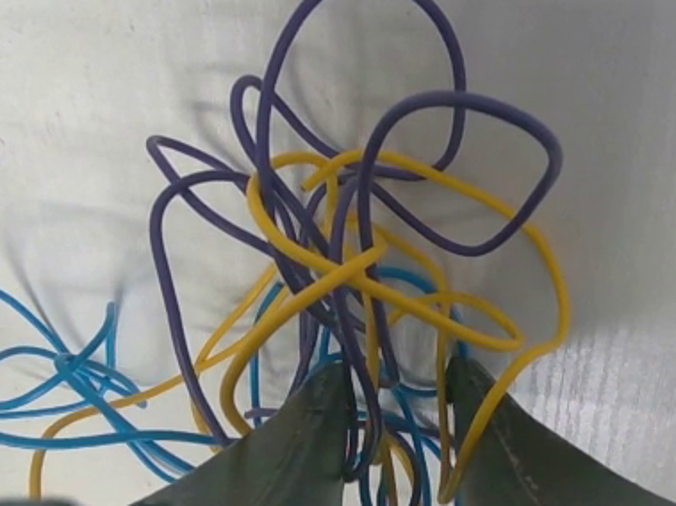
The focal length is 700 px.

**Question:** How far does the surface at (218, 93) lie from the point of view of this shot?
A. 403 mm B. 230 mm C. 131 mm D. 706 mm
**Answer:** C

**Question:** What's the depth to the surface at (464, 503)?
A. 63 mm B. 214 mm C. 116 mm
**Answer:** C

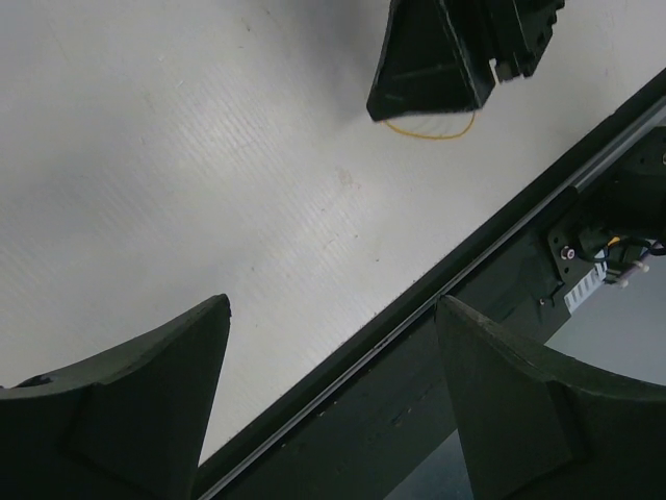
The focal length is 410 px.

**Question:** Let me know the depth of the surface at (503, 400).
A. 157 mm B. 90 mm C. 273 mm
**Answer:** B

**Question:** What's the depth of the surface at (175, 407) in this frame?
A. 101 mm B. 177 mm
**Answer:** A

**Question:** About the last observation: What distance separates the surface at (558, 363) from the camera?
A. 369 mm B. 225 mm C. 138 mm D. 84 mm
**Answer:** D

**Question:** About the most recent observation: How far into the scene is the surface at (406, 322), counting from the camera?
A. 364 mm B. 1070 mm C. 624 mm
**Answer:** A

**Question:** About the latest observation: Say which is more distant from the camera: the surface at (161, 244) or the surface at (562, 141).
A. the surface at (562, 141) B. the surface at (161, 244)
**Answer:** A

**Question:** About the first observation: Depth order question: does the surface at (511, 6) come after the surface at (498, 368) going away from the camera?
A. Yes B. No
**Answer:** B

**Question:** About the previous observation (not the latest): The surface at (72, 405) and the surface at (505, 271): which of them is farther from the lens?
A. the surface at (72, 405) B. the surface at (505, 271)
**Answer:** A

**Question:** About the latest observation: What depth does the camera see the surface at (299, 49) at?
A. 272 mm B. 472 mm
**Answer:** A

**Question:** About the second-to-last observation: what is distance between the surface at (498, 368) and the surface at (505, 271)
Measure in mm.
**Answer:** 23 mm

